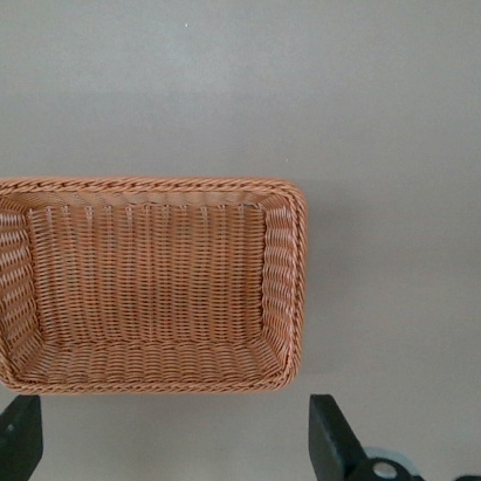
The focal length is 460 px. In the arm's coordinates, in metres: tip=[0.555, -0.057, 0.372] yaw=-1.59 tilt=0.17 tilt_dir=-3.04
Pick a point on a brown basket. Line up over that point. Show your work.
Brown basket: pixel (138, 287)
Where the gripper would land: (188, 205)
Offset right in the picture ≈ -0.062 m
Offset up in the picture ≈ -0.098 m
Picture right, in the arm's axes = (cos(yaw), sin(yaw)) = (cos(-1.59), sin(-1.59)) = (-0.019, -1.000)
Picture up, in the arm's axes = (-sin(yaw), cos(yaw)) = (1.000, -0.019)
Move = offset right * picture right + offset up * picture up = -0.062 * (-0.019, -1.000) + (-0.098) * (1.000, -0.019) = (-0.097, 0.064) m
New position = tip + move = (0.555, -0.057) + (-0.097, 0.064) = (0.458, 0.007) m
Distance to move = sqrt((-0.097)^2 + 0.064^2) = 0.116 m
Lined up before moving (within 0.02 m)? 0.116 >= 0.02, so no
